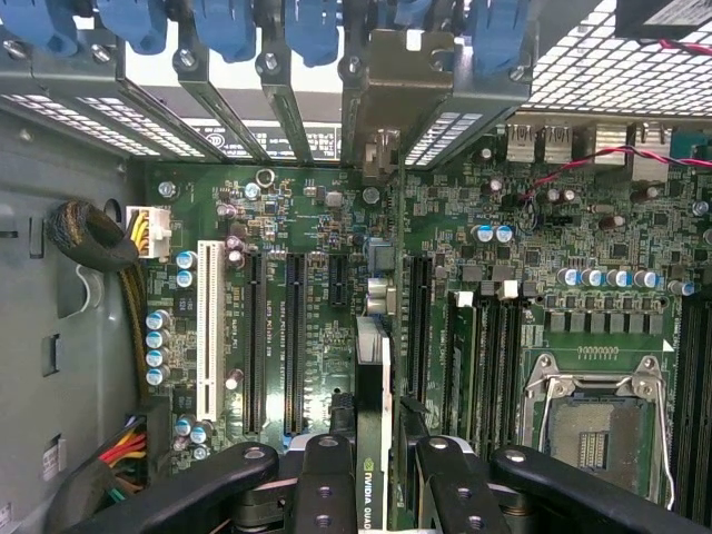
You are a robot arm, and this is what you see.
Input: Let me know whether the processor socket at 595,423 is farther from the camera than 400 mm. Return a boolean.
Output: False
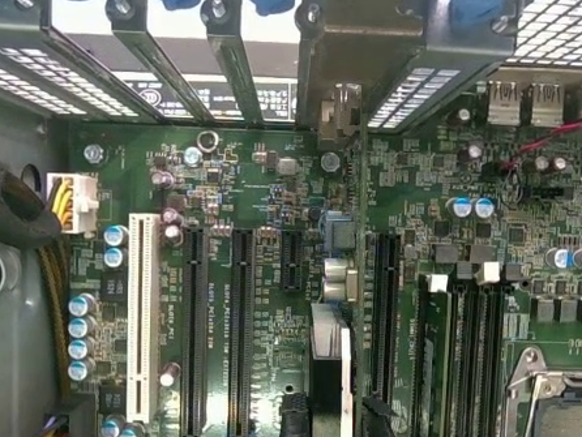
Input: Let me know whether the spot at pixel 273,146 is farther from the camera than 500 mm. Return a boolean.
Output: False
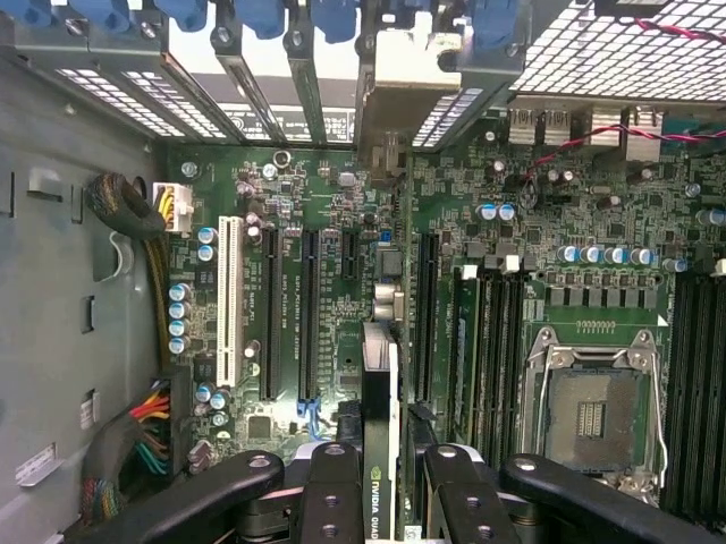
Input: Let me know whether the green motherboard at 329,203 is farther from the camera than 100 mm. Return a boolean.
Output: True
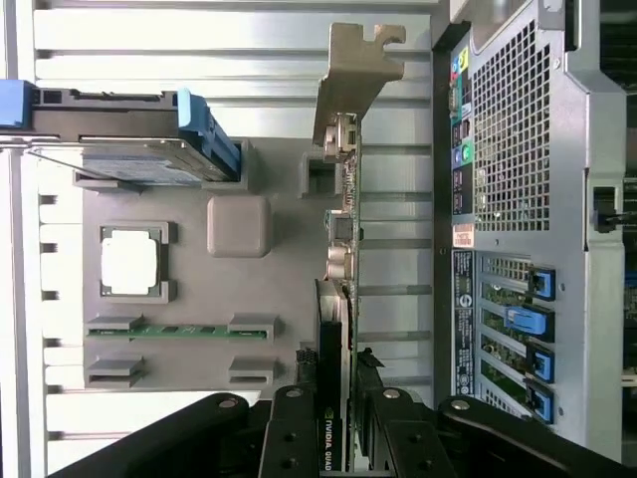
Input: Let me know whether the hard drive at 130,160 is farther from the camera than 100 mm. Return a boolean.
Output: True
